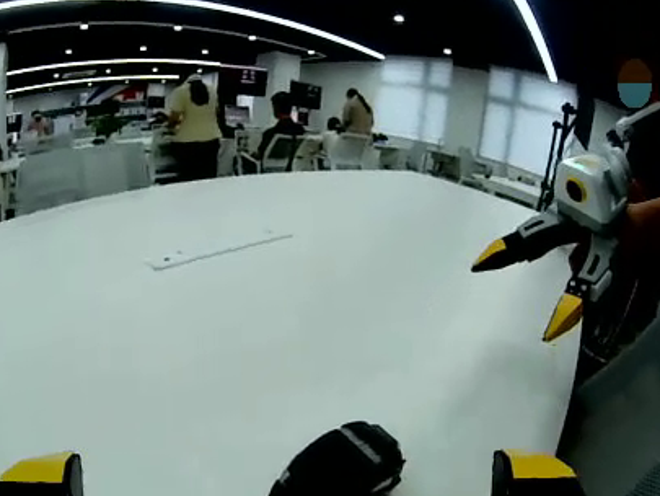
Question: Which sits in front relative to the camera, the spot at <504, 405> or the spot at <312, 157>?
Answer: the spot at <504, 405>

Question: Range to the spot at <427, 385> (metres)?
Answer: 0.334 meters

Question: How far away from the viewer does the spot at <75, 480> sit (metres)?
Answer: 0.062 meters

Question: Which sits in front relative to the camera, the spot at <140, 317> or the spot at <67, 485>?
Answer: the spot at <67, 485>

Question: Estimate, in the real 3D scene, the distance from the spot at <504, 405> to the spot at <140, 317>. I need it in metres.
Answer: 0.437 meters

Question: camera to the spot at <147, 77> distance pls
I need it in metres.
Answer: 5.631 meters

